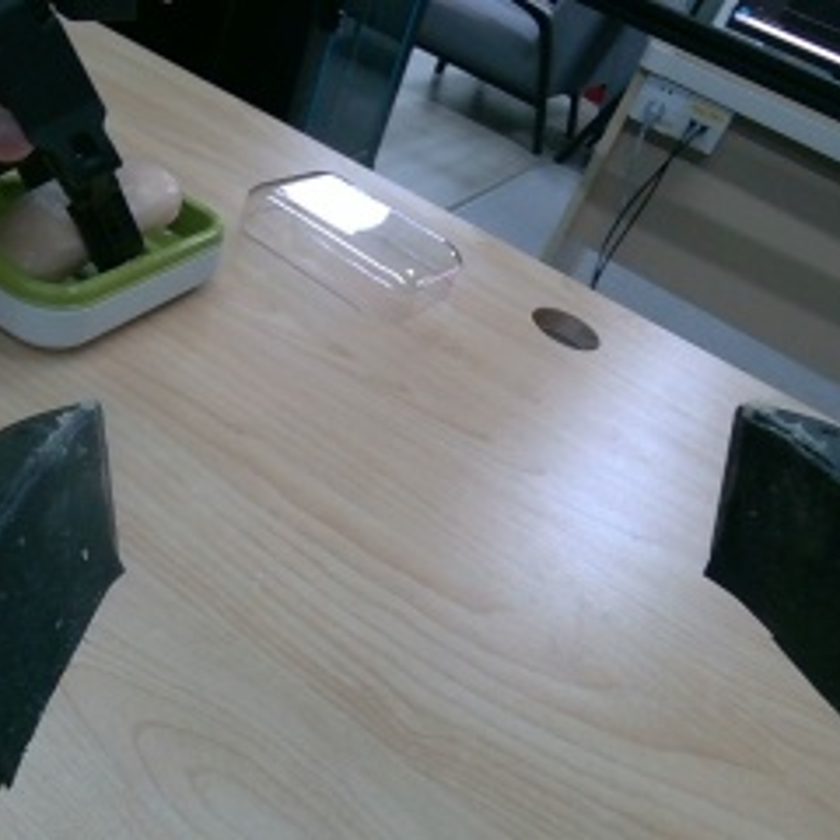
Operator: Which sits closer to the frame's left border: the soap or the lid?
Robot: the soap
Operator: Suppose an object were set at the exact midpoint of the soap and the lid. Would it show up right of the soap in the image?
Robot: yes
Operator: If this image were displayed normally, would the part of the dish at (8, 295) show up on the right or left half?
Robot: left
